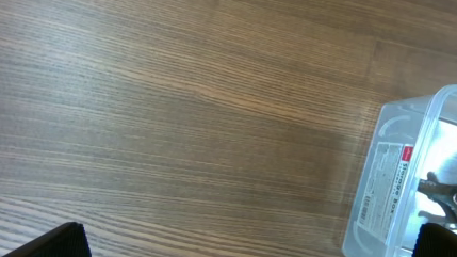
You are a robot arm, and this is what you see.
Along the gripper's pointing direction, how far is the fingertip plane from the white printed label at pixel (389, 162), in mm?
Approx. 178 mm
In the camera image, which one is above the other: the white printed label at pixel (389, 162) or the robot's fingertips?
The white printed label at pixel (389, 162)
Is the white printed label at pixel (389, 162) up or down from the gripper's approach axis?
Down
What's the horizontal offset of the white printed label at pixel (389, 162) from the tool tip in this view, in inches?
4.6 in to the right
